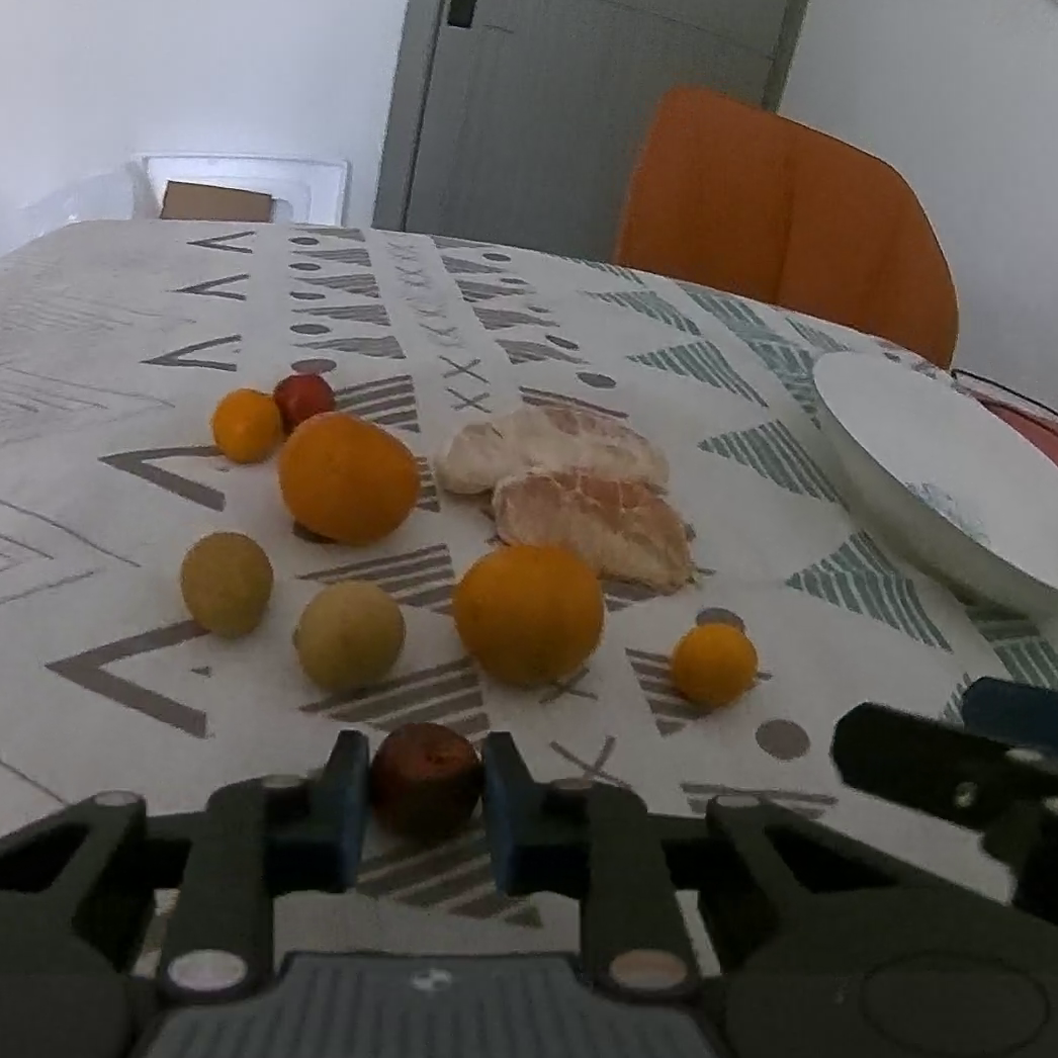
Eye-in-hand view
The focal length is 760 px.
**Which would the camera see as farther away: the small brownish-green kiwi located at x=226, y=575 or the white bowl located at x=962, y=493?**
Farther: the white bowl

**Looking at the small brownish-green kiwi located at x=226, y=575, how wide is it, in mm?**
It's about 25 mm across.

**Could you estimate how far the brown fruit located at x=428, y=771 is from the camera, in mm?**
138 mm or so.

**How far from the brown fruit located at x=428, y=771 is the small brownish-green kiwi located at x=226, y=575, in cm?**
Estimated: 8.1 cm.

